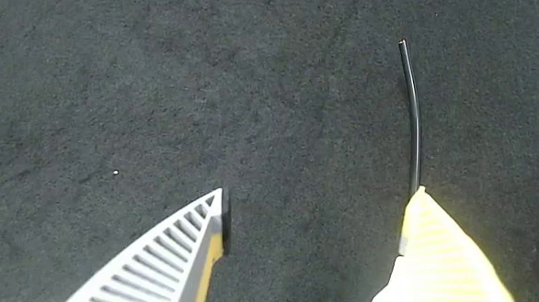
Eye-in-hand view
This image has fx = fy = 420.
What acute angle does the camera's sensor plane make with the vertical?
67°.

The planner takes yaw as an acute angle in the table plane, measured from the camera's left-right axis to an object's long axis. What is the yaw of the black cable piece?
87°.

